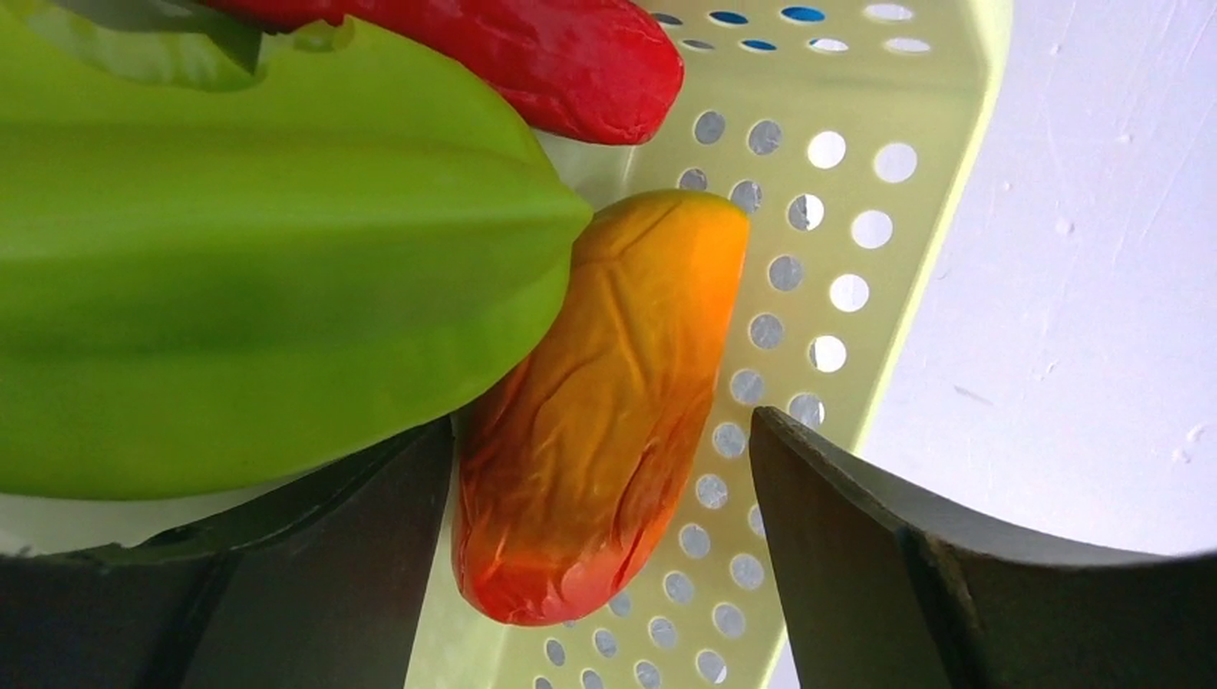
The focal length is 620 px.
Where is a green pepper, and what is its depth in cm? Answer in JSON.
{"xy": [284, 240], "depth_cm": 5.8}
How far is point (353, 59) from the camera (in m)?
0.078
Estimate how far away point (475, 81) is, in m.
0.094
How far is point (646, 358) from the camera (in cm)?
12.4
